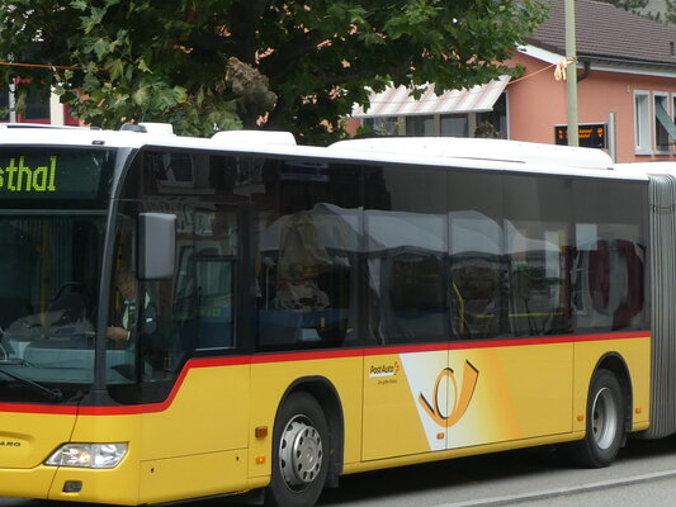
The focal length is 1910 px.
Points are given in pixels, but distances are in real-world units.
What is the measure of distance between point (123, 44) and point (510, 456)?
6.11 m

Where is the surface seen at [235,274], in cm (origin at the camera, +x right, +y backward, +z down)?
(-75, -1391, 15)

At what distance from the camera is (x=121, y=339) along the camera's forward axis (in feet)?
42.0

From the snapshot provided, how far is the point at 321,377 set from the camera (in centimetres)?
1483

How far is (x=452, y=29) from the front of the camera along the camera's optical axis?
845 inches

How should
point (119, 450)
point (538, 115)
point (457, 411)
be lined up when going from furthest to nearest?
point (538, 115) → point (457, 411) → point (119, 450)

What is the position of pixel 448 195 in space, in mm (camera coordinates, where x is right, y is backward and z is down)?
(958, -16631, -502)

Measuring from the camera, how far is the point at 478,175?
17.1 m

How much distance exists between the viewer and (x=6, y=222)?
13.1m

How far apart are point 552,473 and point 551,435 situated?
0.62m

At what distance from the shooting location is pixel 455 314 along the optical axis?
16.7 meters

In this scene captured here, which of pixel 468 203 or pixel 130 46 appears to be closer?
pixel 468 203

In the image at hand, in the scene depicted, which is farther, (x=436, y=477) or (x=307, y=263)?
(x=436, y=477)

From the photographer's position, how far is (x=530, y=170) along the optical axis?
59.2 ft

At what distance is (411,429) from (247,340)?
2.49 meters

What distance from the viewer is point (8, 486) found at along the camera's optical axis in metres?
12.9

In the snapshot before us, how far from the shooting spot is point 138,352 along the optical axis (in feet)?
42.3

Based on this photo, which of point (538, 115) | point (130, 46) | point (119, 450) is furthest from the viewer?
point (538, 115)

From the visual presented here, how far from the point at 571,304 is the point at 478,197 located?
2044mm

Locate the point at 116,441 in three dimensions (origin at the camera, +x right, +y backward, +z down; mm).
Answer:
(-1473, -12744, 1249)

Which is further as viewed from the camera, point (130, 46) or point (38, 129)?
point (130, 46)

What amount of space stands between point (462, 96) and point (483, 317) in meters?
30.3

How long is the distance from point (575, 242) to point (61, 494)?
742cm
